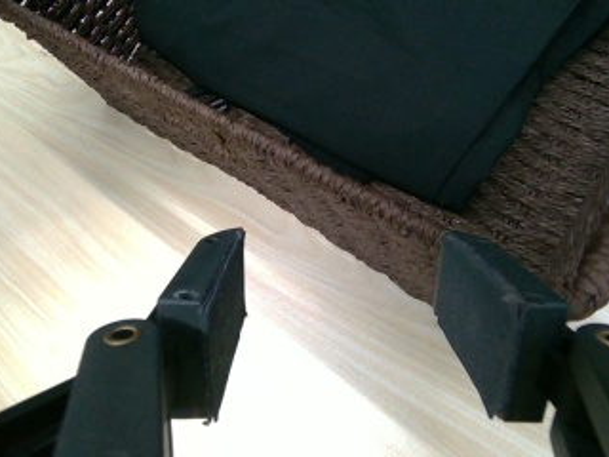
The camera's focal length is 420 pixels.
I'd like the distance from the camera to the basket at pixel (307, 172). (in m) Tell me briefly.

Roughly 0.153 m.

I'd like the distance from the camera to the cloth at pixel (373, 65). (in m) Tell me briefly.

That's 0.251 m.

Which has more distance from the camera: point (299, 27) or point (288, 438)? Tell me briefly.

I think point (299, 27).

